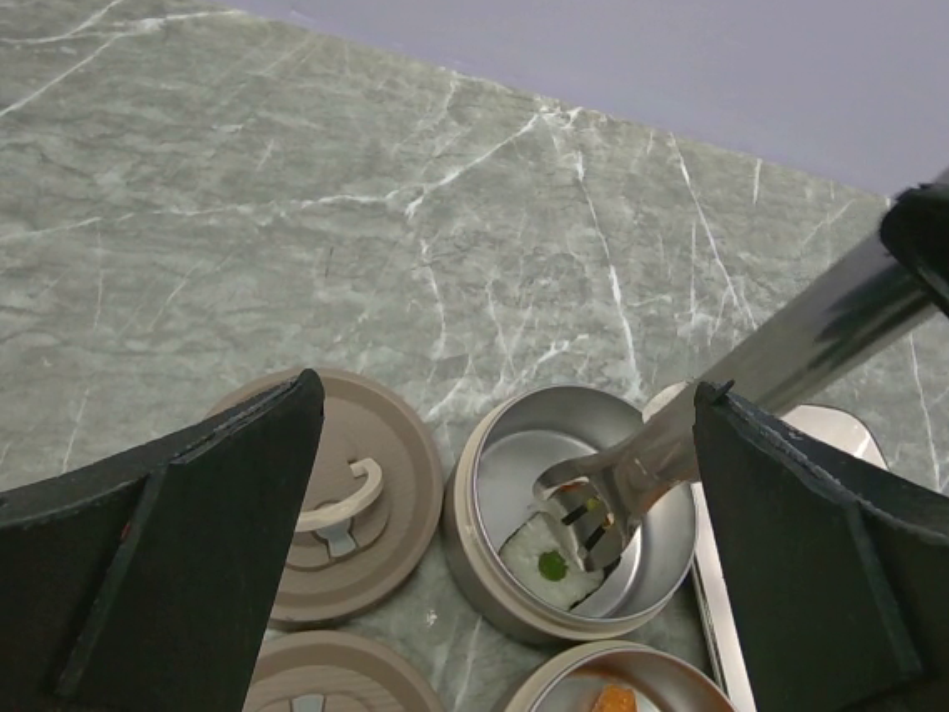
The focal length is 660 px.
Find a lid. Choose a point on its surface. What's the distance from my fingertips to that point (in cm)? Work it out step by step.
Where the fingertips would meet: at (505, 393), depth: about 14.9 cm
Lid: at (376, 487), depth: about 28.4 cm
Ahead = object depth - fingertip depth = 28.4 - 14.9 = 13.5 cm
Right of the fingertips: about -6.2 cm
Down from the fingertips: about 5.7 cm
Total distance = sqrt(ahead^2 + right^2 + down^2) = sqrt(13.5^2 + (-6.2)^2 + 5.7^2) = 15.9 cm
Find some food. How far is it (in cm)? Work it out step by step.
Pixel: (531, 557)
Edges: (514, 534), (583, 597)
Apparent span = sqrt((583 - 514)^2 + (597 - 534)^2) = 93 px
Real span: about 4.0 cm
Depth = focal length * real span / apparent span = 660 * 4.0 / 93 = 28.4 cm
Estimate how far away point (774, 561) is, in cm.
9.9
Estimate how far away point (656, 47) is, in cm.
51.1
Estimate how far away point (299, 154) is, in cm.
41.2
